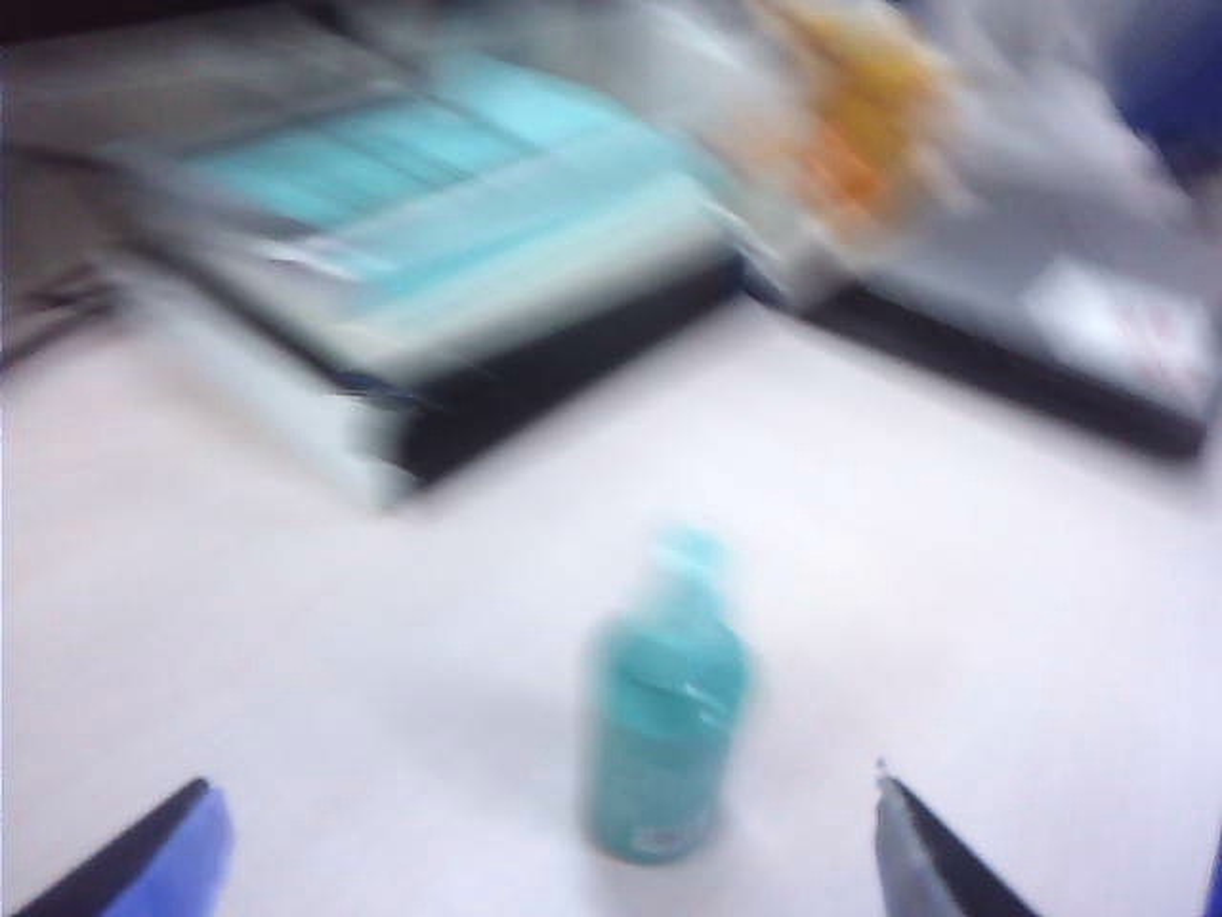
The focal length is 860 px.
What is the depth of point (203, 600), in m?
0.336
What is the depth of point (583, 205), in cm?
44.4
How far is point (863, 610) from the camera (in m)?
0.360
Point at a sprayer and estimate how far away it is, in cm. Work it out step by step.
Pixel: (663, 717)
Edges: (595, 688), (743, 707)
Size in the image = sqrt((743 - 595)^2 + (707 - 688)^2) = 149 px
True size: about 4.0 cm
Depth = focal length * true size / size in the image = 860 * 4.0 / 149 = 23.1 cm
